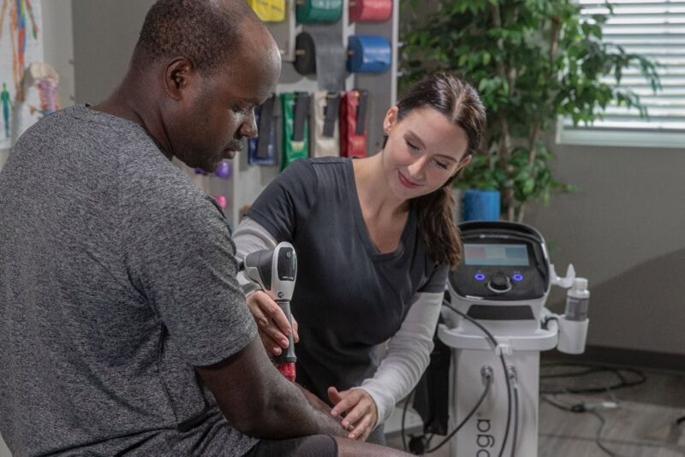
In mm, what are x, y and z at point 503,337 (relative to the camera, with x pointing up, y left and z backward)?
(-278, -411, -2264)

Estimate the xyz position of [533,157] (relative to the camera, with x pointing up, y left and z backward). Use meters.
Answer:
(0.31, -0.82, -3.84)

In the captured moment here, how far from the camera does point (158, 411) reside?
0.98 meters

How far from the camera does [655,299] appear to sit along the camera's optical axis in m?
3.99

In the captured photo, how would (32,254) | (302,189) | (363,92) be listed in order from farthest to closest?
(363,92) > (302,189) > (32,254)

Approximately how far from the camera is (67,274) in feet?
3.05

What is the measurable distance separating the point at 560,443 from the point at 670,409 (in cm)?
62

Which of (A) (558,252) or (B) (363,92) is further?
(A) (558,252)

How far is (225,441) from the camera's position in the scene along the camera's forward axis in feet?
3.44

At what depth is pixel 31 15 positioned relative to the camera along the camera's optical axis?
2.21 m

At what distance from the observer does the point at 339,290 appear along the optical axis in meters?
1.68

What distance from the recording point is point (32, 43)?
2221 millimetres

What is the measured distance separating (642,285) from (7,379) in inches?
136

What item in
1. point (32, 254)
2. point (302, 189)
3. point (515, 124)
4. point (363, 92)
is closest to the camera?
point (32, 254)

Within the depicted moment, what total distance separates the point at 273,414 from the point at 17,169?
1.33 feet

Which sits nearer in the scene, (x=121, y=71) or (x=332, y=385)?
(x=332, y=385)

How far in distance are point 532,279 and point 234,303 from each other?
1.51 meters

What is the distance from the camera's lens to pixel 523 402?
228 centimetres

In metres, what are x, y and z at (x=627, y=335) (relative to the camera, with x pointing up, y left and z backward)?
(-0.48, -1.29, -4.04)

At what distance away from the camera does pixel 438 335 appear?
2334 mm

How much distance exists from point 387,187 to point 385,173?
3 centimetres

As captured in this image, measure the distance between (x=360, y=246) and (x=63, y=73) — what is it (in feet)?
3.63

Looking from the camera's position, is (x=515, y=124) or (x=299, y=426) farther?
(x=515, y=124)
